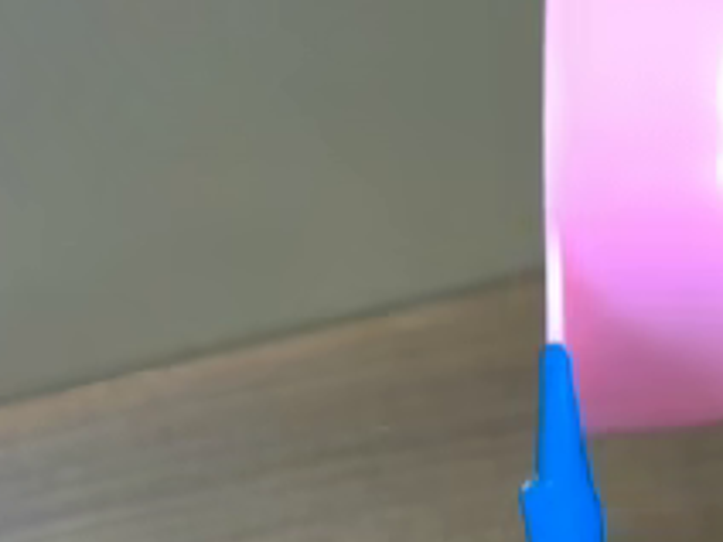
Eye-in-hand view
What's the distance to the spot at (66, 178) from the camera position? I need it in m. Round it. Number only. 0.61
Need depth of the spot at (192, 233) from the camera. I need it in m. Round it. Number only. 0.64
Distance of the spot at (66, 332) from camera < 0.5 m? no
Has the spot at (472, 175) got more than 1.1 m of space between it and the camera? no
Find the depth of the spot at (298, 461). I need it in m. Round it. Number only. 0.63
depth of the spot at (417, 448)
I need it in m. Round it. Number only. 0.61
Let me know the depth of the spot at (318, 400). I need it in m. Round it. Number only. 0.66
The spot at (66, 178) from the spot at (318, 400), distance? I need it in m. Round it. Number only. 0.18
